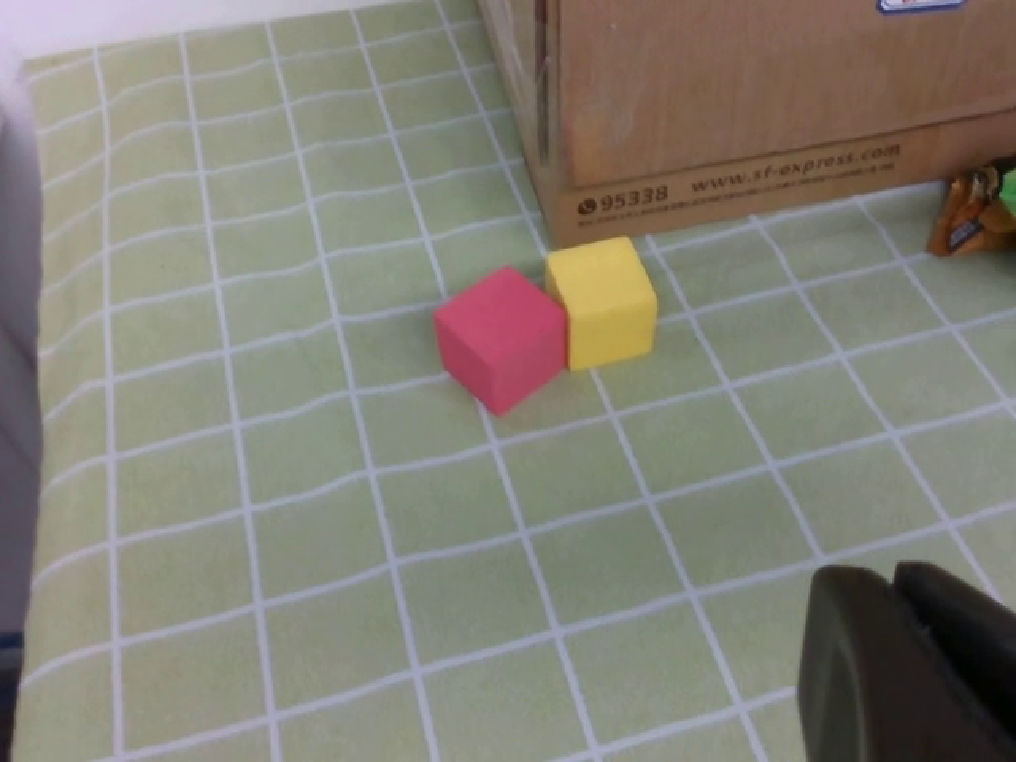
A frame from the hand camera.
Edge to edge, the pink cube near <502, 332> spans 2 in.
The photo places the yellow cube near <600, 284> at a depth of 15 in.
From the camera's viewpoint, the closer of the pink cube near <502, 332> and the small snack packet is the pink cube.
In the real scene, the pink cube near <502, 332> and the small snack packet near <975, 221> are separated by 9 in, point to point.
